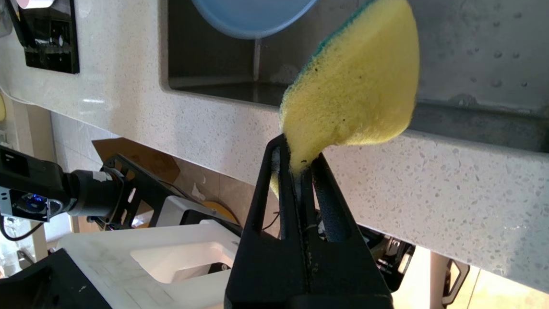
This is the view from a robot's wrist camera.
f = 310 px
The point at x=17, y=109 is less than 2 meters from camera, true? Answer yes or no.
yes
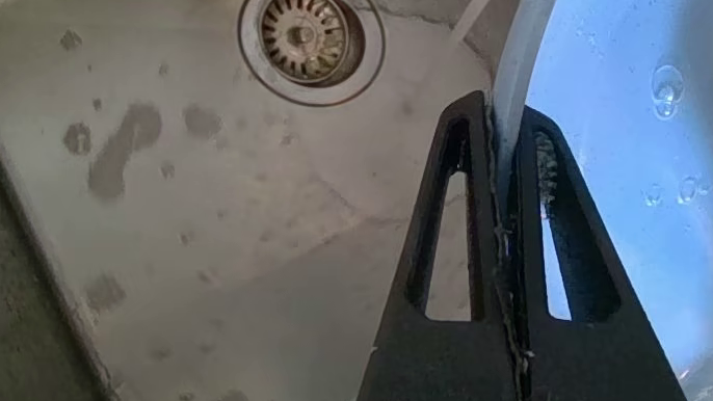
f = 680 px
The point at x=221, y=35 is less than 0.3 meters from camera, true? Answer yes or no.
no
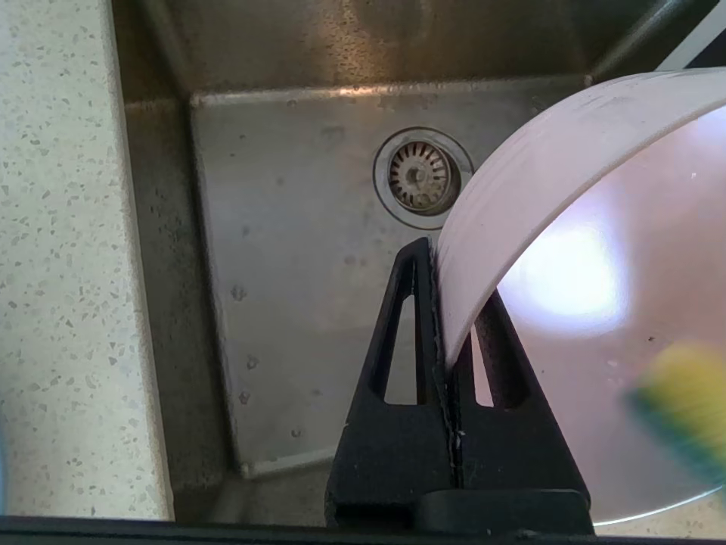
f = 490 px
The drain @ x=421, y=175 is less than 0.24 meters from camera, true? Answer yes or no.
no
